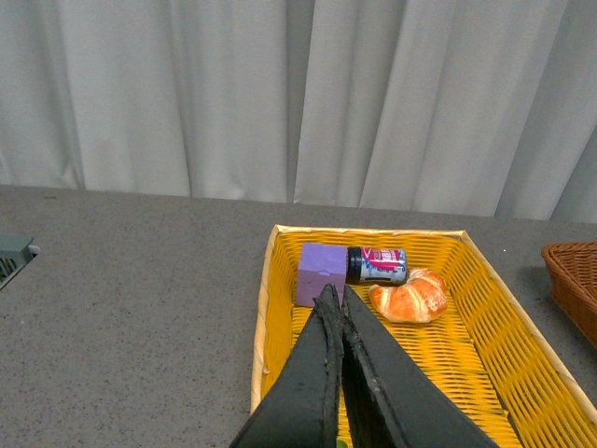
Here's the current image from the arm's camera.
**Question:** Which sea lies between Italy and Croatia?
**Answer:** The Adriatic Sea

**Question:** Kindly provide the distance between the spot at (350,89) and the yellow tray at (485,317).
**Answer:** 39.3 cm.

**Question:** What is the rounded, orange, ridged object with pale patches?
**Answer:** It looks like a croissant or a similar bread roll, possibly a toy one.

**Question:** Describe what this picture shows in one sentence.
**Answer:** A dark gripper reaches over a yellow bin holding a few items, on a grey surface in front of a pale curtain.

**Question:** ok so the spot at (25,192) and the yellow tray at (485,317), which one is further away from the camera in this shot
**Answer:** The spot at (25,192).

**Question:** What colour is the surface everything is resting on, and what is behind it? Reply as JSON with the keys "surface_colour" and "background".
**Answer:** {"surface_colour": "grey", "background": "pale curtain"}

